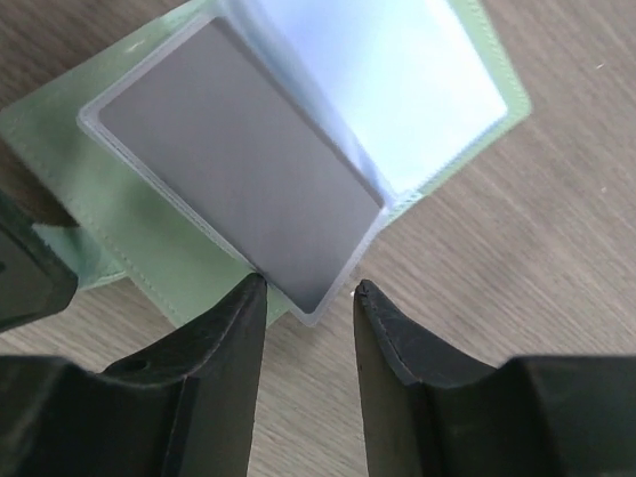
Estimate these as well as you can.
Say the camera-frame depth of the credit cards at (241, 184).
0.149 metres.
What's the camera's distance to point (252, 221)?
0.150 metres.
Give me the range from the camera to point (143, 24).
0.145 metres.
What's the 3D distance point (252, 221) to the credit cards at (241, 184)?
0.013 metres.
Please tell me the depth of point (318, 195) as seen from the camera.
0.161 metres.
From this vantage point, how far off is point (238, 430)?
0.096 metres.
